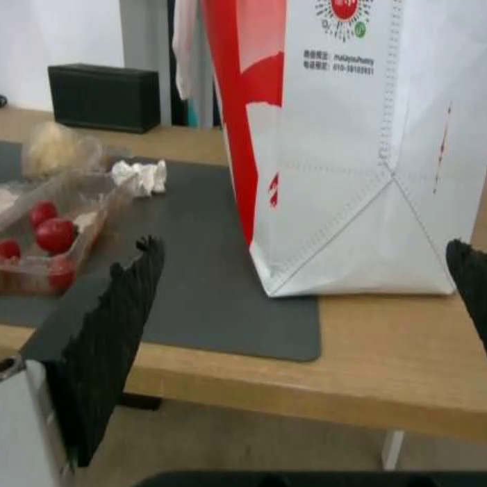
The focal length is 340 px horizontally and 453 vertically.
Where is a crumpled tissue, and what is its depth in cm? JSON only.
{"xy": [140, 176], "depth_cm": 45.9}
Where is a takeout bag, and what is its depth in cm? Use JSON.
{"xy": [360, 138], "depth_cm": 28.3}
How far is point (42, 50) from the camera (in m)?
0.848
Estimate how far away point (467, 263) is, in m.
0.108
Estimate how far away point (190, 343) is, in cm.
26.8
